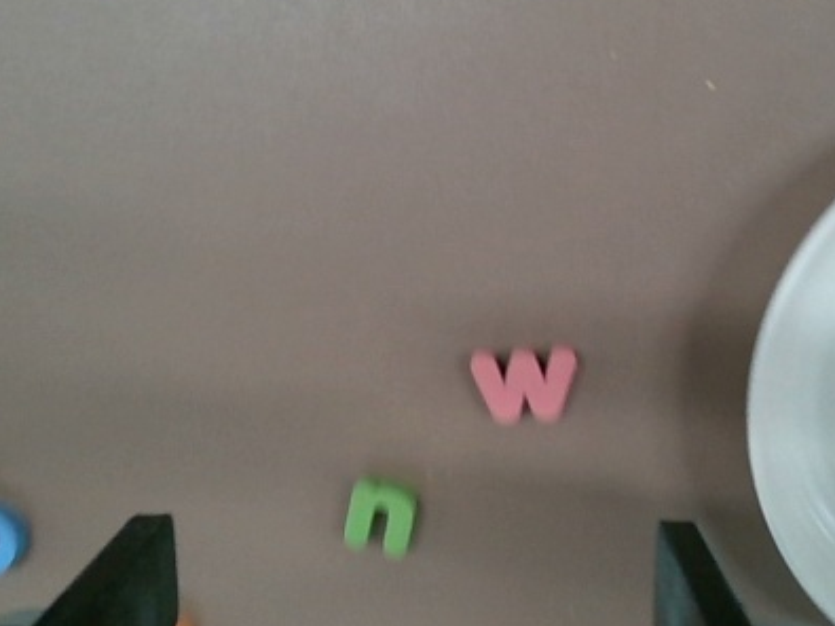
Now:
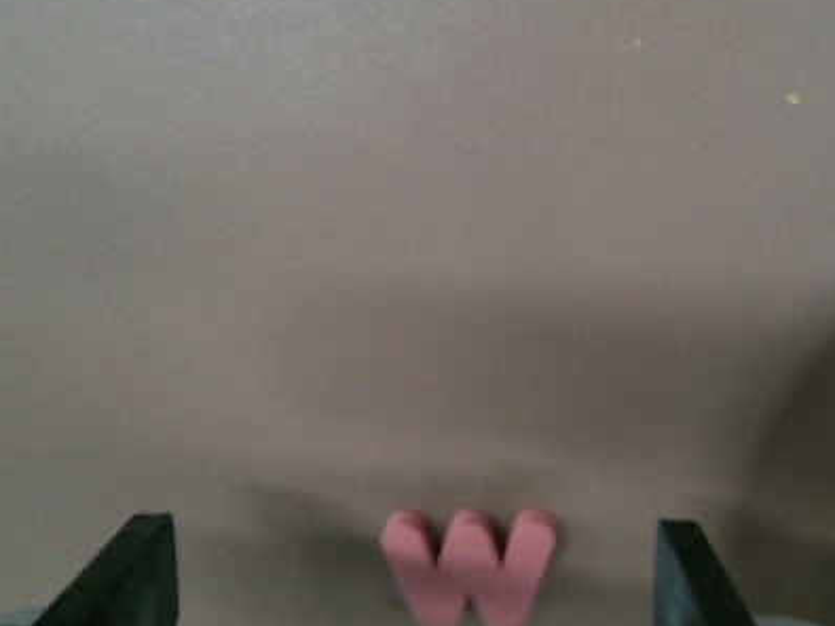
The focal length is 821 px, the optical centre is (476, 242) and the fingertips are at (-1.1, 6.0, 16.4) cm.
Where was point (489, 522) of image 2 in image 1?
[535, 353]
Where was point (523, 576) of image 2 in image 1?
[557, 383]
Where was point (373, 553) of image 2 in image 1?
[463, 373]
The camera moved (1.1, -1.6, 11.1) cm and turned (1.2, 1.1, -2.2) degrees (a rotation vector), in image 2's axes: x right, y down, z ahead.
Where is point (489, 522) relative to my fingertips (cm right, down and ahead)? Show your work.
Same point in image 1: (535, 353)
Lens distortion: small
Without the rotation = (535, 353) rotated by (-1.2, -1.1, 2.2) degrees = (515, 372)
Disparity in y = 372 - 522 = -150 px
Pixels from centre = 372 - 242 = 130 px
Depth = (focal length * move down - pixels from centre * move ahead) / disparity = (821 * (-1.6) - 130 * 11.1) / (-150) = (-1313.6 - 1443) / (-150) = -2756.6 / (-150) = 18.4 cm
Right of the camera = (x - centre x) * depth / focal length = (489 - 476) * 18.4 / 821 = 0.3 cm
Down from the camera = (y - centre y) * depth / focal length = (522 - 242) * 18.4 / 821 = 6.3 cm
From the fingertips = (right, down, depth) - fingertips = (0.3, 6.3, 18.4) - (-1.1, 6.0, 16.4) = (1.4, 0.3, 2.0) cm
Is that point where the fingertips would close? no
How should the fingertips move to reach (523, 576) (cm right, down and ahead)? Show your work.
Same point in image 1: (557, 383)
Lens distortion: small
Without the rotation = (557, 383) rotated by (-1.2, -1.1, 2.2) degrees = (536, 403)
Disparity in y = 403 - 576 = -173 px
Pixels from centre = 403 - 242 = 161 px
Depth = (focal length * move down - pixels from centre * move ahead) / disparity = (821 * (-1.6) - 161 * 11.1) / (-173) = (-1313.6 - 1787.1) / (-173) = -3100.7 / (-173) = 17.9 cm
Right of the camera = (x - centre x) * depth / focal length = (523 - 476) * 17.9 / 821 = 1.0 cm
Down from the camera = (y - centre y) * depth / focal length = (576 - 242) * 17.9 / 821 = 7.3 cm
From the fingertips = (right, down, depth) - fingertips = (1.0, 7.3, 17.9) - (-1.1, 6.0, 16.4) = (2.1, 1.3, 1.5) cm
Is that point where the fingertips would close? maybe
